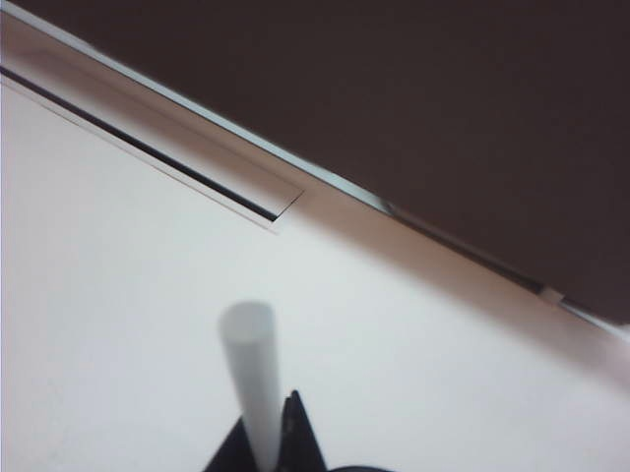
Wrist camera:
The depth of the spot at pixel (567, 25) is 40.7 centimeters.
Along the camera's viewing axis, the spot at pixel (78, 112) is 47.9 centimeters out.
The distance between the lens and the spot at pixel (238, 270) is 37.7 centimeters.
